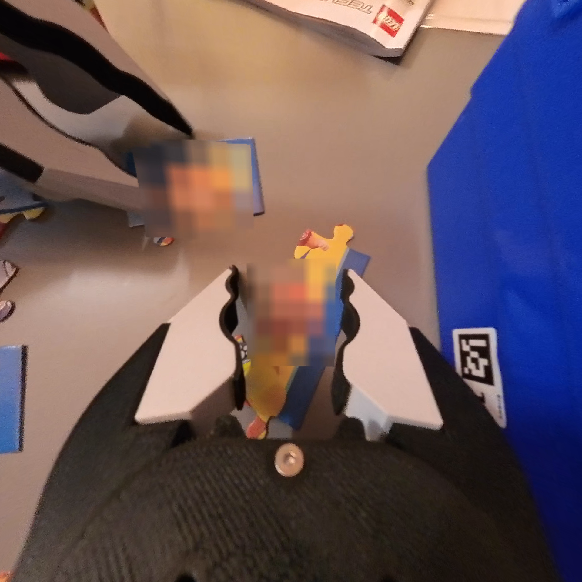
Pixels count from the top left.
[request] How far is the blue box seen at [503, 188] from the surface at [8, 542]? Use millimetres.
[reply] 291 mm
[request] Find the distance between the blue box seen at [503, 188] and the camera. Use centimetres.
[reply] 9.9 cm
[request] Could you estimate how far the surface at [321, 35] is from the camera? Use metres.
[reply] 0.192 m
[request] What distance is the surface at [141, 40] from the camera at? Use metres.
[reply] 0.189 m
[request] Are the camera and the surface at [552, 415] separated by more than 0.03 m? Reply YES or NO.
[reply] YES
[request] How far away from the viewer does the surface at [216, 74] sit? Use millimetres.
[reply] 184 mm
